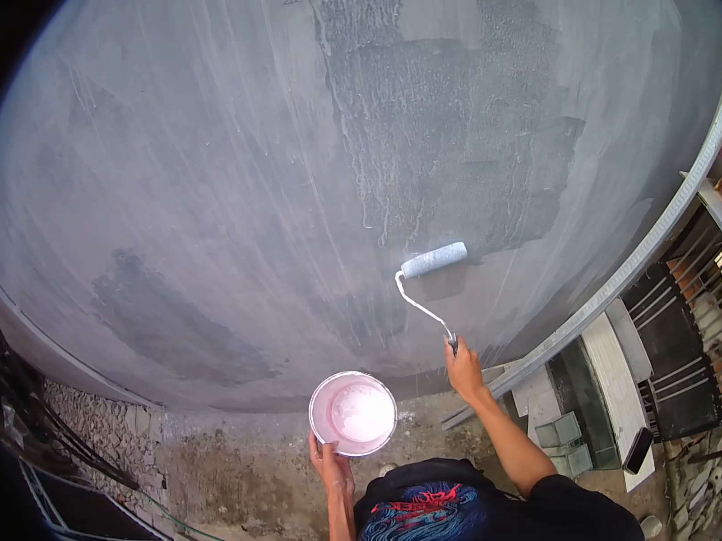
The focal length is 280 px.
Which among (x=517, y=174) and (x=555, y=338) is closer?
(x=517, y=174)

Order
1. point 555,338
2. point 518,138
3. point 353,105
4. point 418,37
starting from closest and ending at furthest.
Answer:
point 418,37, point 353,105, point 518,138, point 555,338

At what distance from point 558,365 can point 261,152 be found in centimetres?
120.8

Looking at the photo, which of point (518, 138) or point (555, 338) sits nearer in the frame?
point (518, 138)

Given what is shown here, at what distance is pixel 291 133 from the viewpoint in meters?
0.29

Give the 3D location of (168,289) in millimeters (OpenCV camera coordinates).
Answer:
(-410, 37, 487)

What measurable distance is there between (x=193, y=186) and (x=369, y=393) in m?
0.57

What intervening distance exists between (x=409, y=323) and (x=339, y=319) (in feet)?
0.57

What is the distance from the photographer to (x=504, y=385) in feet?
2.70

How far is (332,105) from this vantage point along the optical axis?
0.27 metres

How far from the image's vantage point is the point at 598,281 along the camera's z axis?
62.7 cm

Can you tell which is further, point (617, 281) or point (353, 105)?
point (617, 281)

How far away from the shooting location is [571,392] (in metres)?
0.77

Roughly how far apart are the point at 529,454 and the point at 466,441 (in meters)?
1.04

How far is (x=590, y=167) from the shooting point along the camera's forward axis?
329mm

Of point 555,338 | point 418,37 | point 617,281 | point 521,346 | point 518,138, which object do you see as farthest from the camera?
point 521,346

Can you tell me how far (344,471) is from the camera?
44.2 cm

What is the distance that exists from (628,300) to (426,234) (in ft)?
2.84

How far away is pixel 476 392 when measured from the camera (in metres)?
0.48

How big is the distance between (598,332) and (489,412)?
0.67 metres

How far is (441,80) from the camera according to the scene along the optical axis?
0.25 meters

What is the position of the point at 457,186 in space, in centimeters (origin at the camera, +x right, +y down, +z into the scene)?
(13.6, -12.1, 36.8)

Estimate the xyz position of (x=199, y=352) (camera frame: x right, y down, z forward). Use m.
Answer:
(-0.516, 0.250, 0.744)
